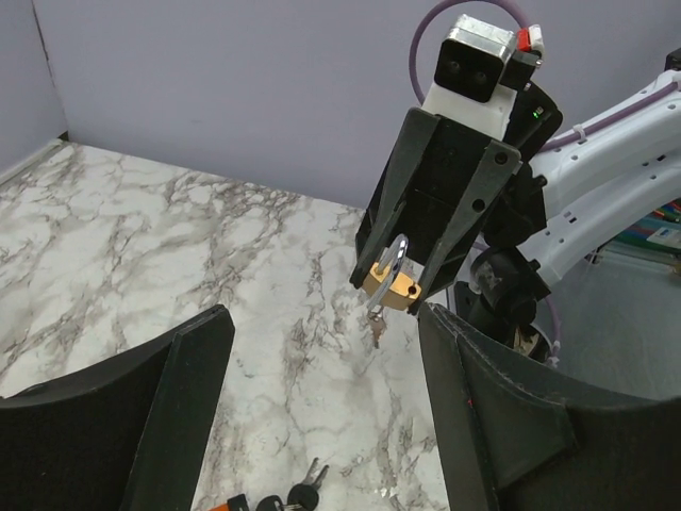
Check if pixel x=3, y=154 is closer to camera than pixel x=659, y=155. True or false?
Answer: false
Estimate how far from the lens pixel x=457, y=67 is. Answer in centimeters. Round it.
Answer: I'd estimate 26 cm.
Between pixel x=185, y=442 and pixel x=187, y=172, how far is it? Answer in centimeters. Round it.
Answer: roughly 74 cm
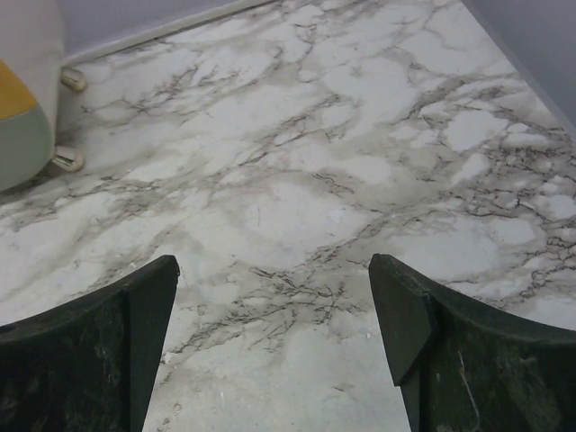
Check if pixel x=62, y=74 is closer to camera than pixel x=212, y=158. True or false?
Answer: false
Estimate how far from the lens pixel x=249, y=84 is. Answer in centimeters. Round it.
Answer: I'd estimate 39 cm.
Between pixel x=212, y=158 and pixel x=41, y=264, how far is it? Answer in centimeters. Round it.
Answer: roughly 19 cm
